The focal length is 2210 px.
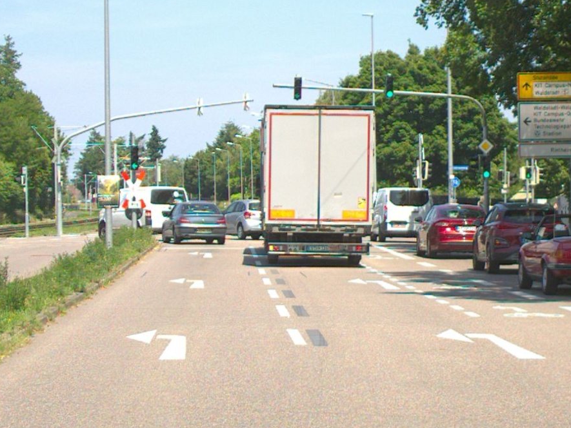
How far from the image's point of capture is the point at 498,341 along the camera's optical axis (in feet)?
78.6

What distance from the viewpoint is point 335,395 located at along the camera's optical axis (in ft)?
55.8

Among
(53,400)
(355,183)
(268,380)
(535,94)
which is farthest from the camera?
(535,94)

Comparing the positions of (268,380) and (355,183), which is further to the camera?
(355,183)

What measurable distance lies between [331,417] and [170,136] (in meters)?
57.7

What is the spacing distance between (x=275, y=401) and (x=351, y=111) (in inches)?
1375

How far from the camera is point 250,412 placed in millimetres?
15762

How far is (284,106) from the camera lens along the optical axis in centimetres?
5121

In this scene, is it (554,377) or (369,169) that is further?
(369,169)

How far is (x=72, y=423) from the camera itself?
15.0 metres

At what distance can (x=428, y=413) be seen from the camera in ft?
51.4

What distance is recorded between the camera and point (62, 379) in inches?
741

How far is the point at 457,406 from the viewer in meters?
16.3

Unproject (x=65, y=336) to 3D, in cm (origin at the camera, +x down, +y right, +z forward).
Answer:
(136, -244, 2454)

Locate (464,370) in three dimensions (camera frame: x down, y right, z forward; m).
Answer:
(1.38, 1.60, 19.68)

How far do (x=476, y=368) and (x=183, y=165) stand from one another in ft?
175

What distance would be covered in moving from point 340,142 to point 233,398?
34414mm

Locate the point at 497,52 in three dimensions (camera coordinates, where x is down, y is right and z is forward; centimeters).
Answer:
(-536, 706, 7396)

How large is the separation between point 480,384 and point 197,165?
5465cm

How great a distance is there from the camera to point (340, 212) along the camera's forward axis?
168 feet

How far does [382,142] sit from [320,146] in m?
1.43

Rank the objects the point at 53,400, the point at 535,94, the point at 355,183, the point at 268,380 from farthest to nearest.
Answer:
the point at 535,94 → the point at 355,183 → the point at 268,380 → the point at 53,400

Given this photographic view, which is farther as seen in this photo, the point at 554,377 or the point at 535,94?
the point at 535,94
